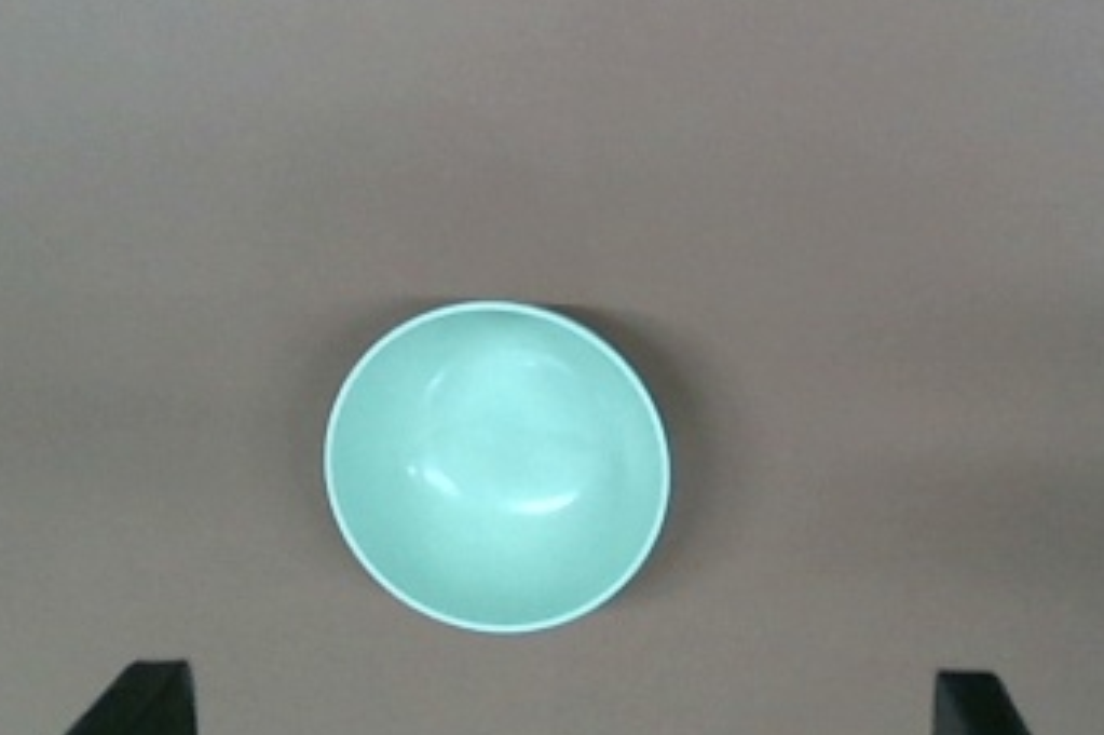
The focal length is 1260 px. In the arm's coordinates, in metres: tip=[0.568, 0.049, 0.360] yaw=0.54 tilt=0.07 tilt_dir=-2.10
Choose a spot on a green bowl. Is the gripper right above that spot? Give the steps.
Green bowl: at (496, 445)
Going straight down, the gripper lands at: (679, 255)
Offset right in the picture ≈ -0.079 m
Offset up in the picture ≈ -0.082 m
Picture right, in the arm's axes = (cos(yaw), sin(yaw)) = (cos(0.54), sin(0.54)) = (0.858, 0.514)
Picture up, in the arm's axes = (-sin(yaw), cos(yaw)) = (-0.514, 0.858)
Move = offset right × picture right + offset up × picture up = -0.079 × (0.858, 0.514) + (-0.082) × (-0.514, 0.858) = (-0.026, -0.111) m
New position = tip + move = (0.568, 0.049) + (-0.026, -0.111) = (0.542, -0.062) m
Length of the move = √((-0.026)² + (-0.111)²) = 0.114 m
Lined up (within 0.02 m)? 0.114 ≥ 0.02, so no
